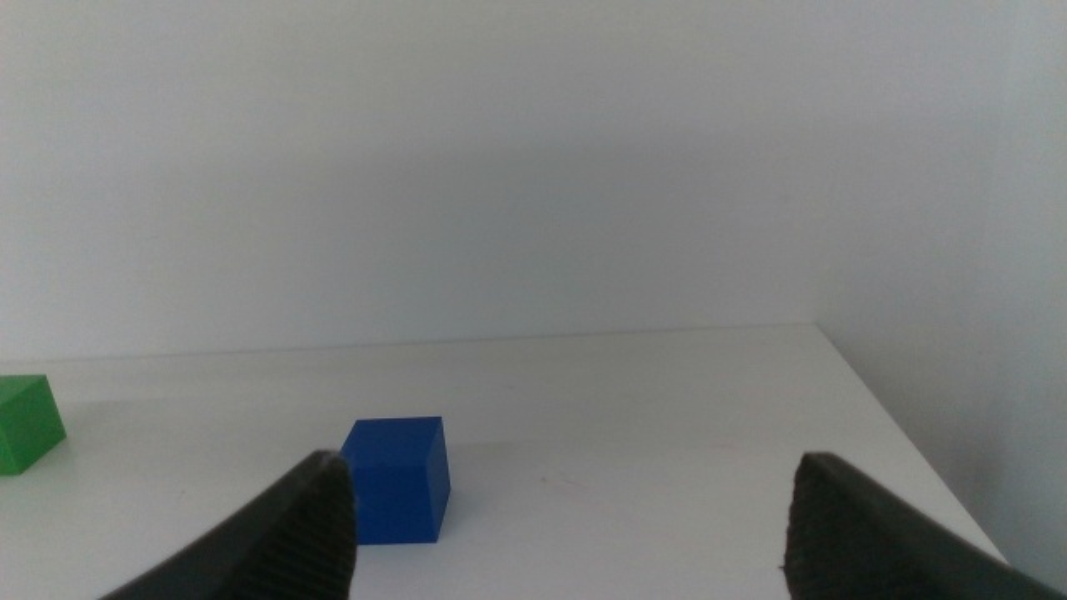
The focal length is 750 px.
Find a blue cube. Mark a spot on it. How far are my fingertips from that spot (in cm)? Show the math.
Where the fingertips would meet: pixel (569, 507), depth ≈ 11.9 cm
Blue cube: pixel (397, 480), depth ≈ 39.4 cm
Forward = object depth − fingertip depth = 39.4 − 11.9 = 27.5 cm
Right of the fingertips ≈ -7.3 cm
Down from the fingertips ≈ 6.1 cm
Distance = √(forward² + right² + down²) = √(27.5² + (-7.3)² + 6.1²) = 29.1 cm
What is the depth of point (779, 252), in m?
0.64
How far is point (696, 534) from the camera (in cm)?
40.4
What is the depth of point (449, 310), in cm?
67.2
